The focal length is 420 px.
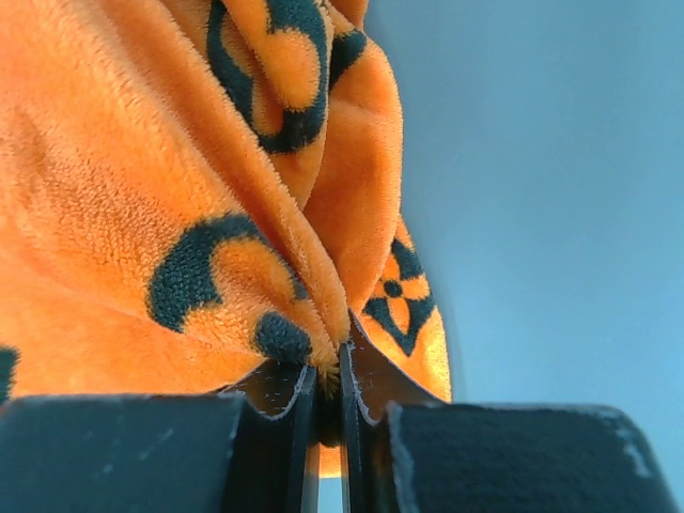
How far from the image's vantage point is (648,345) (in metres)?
0.19

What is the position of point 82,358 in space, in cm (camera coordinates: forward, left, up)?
(13.8, 8.9, -3.4)

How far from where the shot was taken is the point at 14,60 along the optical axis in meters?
0.10

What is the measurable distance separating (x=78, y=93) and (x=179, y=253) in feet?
0.15

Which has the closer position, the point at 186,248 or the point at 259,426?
the point at 259,426

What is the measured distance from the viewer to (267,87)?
12.4 centimetres

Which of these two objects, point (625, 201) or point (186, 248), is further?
point (625, 201)

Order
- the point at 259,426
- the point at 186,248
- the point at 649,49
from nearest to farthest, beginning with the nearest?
the point at 259,426, the point at 186,248, the point at 649,49

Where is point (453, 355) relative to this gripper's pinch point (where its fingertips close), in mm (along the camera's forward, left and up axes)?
(51, -56, -26)

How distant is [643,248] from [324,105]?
0.15m

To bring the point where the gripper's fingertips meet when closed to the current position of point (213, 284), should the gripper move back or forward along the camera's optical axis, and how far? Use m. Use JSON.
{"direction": "back", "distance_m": 0.046}

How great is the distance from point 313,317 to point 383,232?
0.05 meters

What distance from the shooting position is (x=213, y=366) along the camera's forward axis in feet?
0.43

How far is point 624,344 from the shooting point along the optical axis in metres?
0.19

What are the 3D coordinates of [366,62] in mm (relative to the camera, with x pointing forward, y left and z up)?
(130, -7, 62)

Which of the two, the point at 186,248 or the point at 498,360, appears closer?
the point at 186,248

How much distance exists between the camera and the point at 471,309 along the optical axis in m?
0.19

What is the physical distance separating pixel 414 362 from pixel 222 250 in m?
0.10

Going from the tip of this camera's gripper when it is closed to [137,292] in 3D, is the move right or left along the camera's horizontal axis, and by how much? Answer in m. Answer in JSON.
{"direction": "left", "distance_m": 0.051}

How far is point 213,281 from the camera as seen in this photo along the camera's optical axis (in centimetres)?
10.3

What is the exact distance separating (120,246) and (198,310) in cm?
2.7

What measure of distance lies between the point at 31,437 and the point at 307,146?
0.366 ft

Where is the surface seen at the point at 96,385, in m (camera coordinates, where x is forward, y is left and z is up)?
(0.139, 0.085, -0.043)

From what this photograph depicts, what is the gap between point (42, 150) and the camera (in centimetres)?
10.8

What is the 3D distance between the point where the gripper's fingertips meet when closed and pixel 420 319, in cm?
4.1

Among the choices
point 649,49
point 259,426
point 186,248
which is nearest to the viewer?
point 259,426

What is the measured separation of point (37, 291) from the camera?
13.2cm
